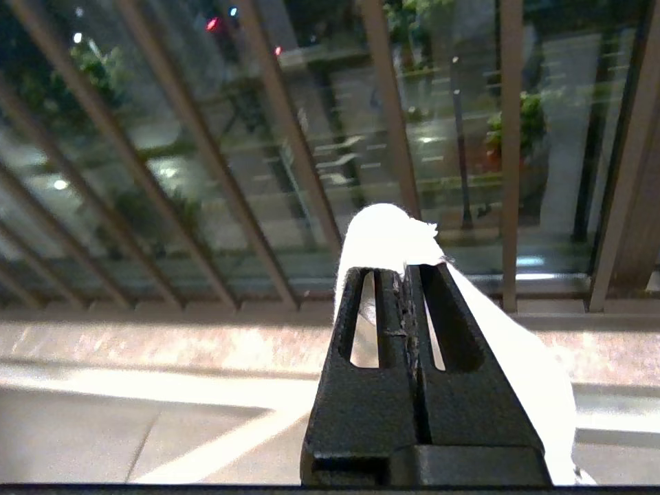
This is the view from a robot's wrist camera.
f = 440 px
The 3D distance between the point at (395, 22) and the point at (106, 190) comes to 20.8 inches.
A string stretched from the point at (334, 51) to the point at (434, 102) would measure 4.8 inches.
Of the point at (395, 22) and the point at (654, 443), the one sitting further away is the point at (654, 443).
Looking through the camera, the point at (434, 102) is about 19.6 inches away.
